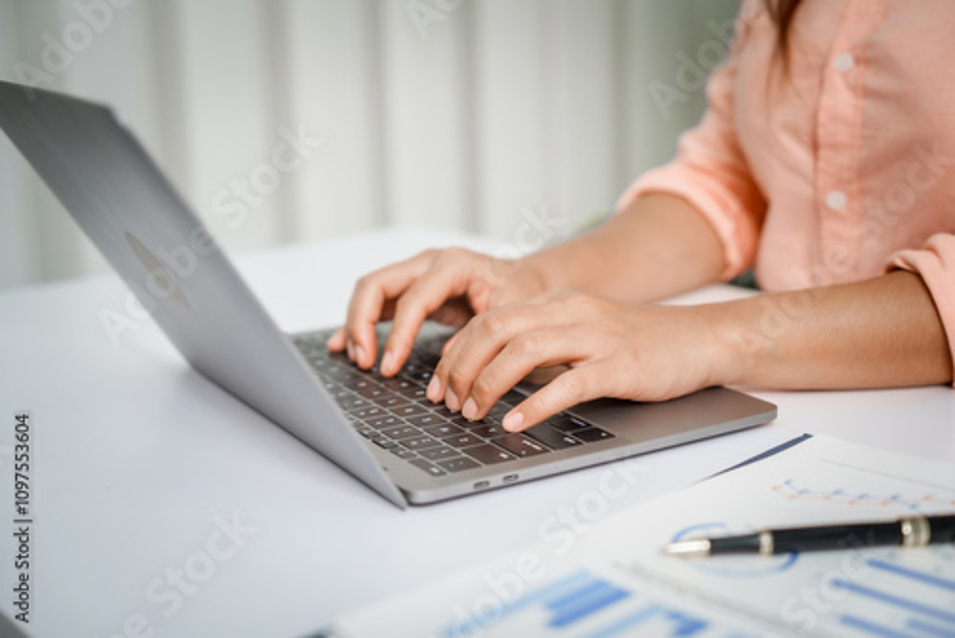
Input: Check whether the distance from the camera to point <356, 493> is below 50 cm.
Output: Nope
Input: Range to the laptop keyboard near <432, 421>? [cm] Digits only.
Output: 91.3
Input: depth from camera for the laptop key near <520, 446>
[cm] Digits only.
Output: 86.9
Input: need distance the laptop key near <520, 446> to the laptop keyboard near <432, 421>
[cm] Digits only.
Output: 6.6
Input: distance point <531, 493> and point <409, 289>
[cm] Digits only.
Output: 26.5
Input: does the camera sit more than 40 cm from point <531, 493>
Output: Yep
